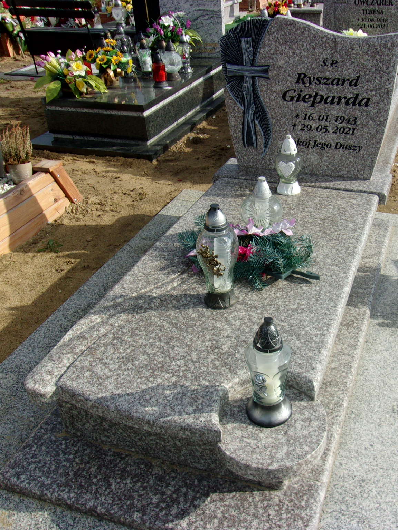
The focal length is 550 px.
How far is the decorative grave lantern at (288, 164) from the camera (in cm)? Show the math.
Endpoints: (288, 134), (288, 195)
Actual size ≈ 28.6 cm
Size in pixels = 195 - 134 = 61 px
Depth = focal length · actual size / size in pixels = 550 · 28.6 / 61 = 257.9 cm
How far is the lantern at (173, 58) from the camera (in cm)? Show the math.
Endpoints: (168, 41), (178, 80)
Actual size ≈ 30.7 cm
Size in pixels = √((178 - 168)² + (80 - 41)²) = 40 px
Depth = focal length · actual size / size in pixels = 550 · 30.7 / 40 = 422.1 cm
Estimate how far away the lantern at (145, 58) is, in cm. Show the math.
Endpoints: (141, 37), (147, 78)
Actual size ≈ 31.6 cm
Size in pixels = √((147 - 141)² + (78 - 37)²) = 41 px
Depth = focal length · actual size / size in pixels = 550 · 31.6 / 41 = 423.9 cm
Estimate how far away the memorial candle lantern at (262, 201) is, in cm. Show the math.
Endpoints: (260, 176), (259, 227)
Actual size ≈ 20.7 cm
Size in pixels = √((260 - 259)² + (227 - 176)²) = 51 px
Depth = focal length · actual size / size in pixels = 550 · 20.7 / 51 = 223.2 cm
